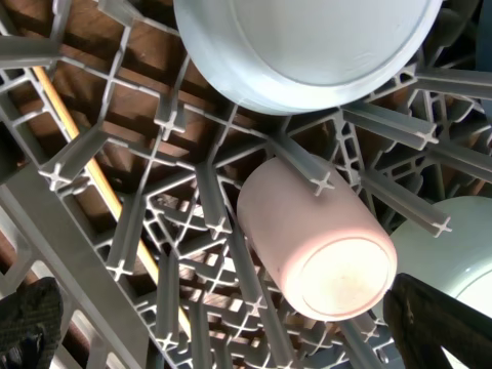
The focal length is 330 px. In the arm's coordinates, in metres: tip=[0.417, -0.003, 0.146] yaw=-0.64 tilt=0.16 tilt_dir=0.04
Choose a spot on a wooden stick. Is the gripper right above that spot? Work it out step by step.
Wooden stick: at (111, 199)
Where the gripper would land: (194, 173)
Error right in the picture ≈ -0.056 m
Error up in the picture ≈ -0.020 m
Picture right, in the arm's axes = (cos(yaw), sin(yaw)) = (cos(-0.64), sin(-0.64)) = (0.802, -0.597)
Picture up, in the arm's axes = (-sin(yaw), cos(yaw)) = (0.597, 0.802)
Move = error right × picture right + error up × picture up = -0.056 × (0.802, -0.597) + (-0.020) × (0.597, 0.802) = (-0.057, 0.017) m
Goal = tip + move = (0.417, -0.003) + (-0.057, 0.017) = (0.360, 0.014) m
Distance to move = √((-0.057)² + 0.017²) = 0.059 m
Lined up (within 0.02 m)? 0.059 ≥ 0.02, so no
